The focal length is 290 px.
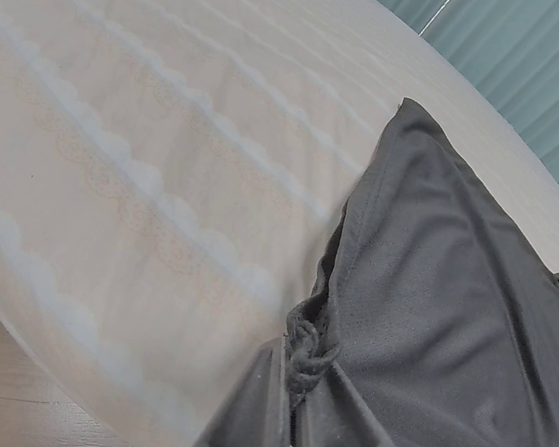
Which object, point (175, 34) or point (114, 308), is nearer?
point (114, 308)

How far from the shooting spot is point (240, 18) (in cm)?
30.8

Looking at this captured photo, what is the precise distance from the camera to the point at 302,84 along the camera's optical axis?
285mm

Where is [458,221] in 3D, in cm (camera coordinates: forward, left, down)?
(27.6, -18.8, 0.0)

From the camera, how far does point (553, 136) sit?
1154mm

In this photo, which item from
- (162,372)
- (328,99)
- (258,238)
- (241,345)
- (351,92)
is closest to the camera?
(162,372)

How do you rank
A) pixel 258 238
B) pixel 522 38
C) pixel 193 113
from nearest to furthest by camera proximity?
pixel 258 238, pixel 193 113, pixel 522 38

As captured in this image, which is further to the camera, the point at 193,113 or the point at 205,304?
the point at 193,113

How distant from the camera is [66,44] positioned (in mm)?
168

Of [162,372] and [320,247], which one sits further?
[320,247]

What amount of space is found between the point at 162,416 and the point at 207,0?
1.339ft

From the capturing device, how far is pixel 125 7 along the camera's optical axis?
22.1cm

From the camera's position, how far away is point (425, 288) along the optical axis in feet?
0.678

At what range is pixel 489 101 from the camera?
1.263 meters

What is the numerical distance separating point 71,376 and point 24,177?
10.1 centimetres

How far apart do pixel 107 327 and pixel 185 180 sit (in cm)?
9.1

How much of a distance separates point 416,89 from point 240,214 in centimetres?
47.9

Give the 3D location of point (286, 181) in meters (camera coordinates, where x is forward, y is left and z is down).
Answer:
(0.206, -0.005, -0.030)

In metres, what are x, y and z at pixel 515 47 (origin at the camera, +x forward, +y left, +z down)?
(1.033, -1.186, -0.863)

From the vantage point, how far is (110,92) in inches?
6.71

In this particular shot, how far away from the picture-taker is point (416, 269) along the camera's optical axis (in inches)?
8.36

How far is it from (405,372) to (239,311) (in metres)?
0.110

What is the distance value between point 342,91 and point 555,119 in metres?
1.643
